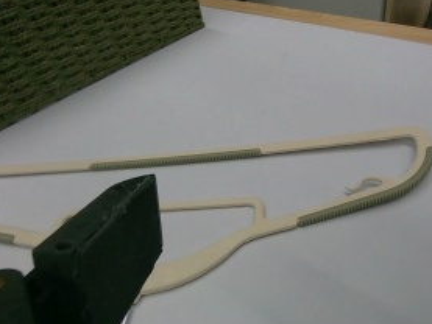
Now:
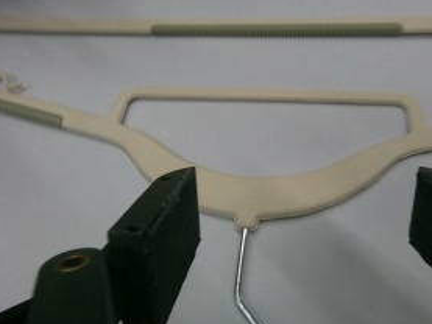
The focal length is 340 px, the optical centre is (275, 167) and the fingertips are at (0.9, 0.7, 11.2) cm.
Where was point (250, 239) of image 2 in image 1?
[133, 311]
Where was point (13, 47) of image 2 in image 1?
out of view
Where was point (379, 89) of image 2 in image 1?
[239, 195]
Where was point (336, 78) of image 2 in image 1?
[211, 190]
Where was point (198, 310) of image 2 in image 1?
out of view
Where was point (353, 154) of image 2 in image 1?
[213, 243]
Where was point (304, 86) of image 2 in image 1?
[189, 198]
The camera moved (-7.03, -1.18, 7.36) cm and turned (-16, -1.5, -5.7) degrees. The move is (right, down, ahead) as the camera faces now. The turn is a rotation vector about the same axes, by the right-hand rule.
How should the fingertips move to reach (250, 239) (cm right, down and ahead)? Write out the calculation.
Same point in image 1: (133, 311)
Lens distortion: small
With the camera's turn undone = (133, 311) rotated by (16, 1.5, 5.7) degrees = (144, 195)
Disparity in x = 144 - 250 = -106 px
Pixels from centre = 144 - 275 = -131 px
Depth = (focal length * move right - pixels from centre * move ahead) / disparity = (340 * (-7.03) - (-131) * 7.36) / (-106) = (-2390.2 - (-964.16)) / (-106) = -1426.04 / (-106) = 13.5 cm
Right of the camera = (x - centre x) * depth / focal length = (250 - 275) * 13.5 / 340 = -1.0 cm
Down from the camera = (y - centre y) * depth / focal length = (239 - 167) * 13.5 / 340 = 2.9 cm
From the fingertips = (right, down, depth) - fingertips = (-1.0, 2.9, 13.5) - (0.9, 0.7, 11.2) = (-1.9, 2.2, 2.3) cm
Is that point where the fingertips would close? no
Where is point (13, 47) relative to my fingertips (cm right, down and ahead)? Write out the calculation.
Same point in image 1: out of view, so can't triangulate
Depth by eye ≈ 20.7 cm
Right of the camera ≈ -16.1 cm
Down from the camera ≈ -7.4 cm
From the fingertips = (right, down, depth) - fingertips = (-16.1, -7.4, 20.7) - (0.9, 0.7, 11.2) = (-17.0, -8.1, 9.5) cm
Is that point where the fingertips would close? no
